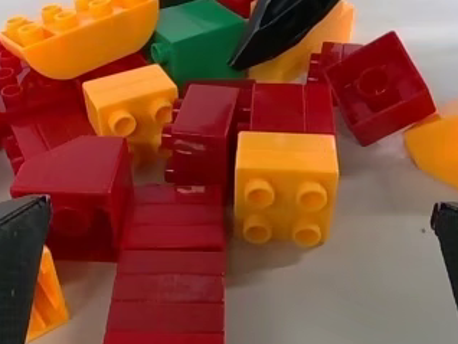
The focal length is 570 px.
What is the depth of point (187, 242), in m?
0.162
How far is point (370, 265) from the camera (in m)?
0.173
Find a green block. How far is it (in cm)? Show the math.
Location: (198, 33)
Edges: (150, 49), (241, 34)
Size in pixels = √((241 − 150)² + (49 − 34)²) = 92 px
Actual size ≈ 3.7 cm
Depth = focal length × actual size / size in pixels = 570 × 3.7 / 92 = 22.9 cm
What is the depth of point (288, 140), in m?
0.172
